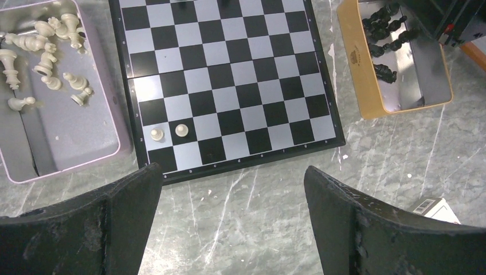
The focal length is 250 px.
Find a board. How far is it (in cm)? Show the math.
Pixel: (225, 68)
Edge pixels: (126, 94), (324, 58)
Size in pixels = √((324 − 126)² + (94 − 58)²) = 201 px
True size ≈ 27.8 cm
Depth = focal length × true size ÷ size in pixels = 250 × 27.8 ÷ 201 = 34.6 cm
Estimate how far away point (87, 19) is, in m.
0.300
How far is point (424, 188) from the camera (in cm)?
38.6
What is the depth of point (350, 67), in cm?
38.3
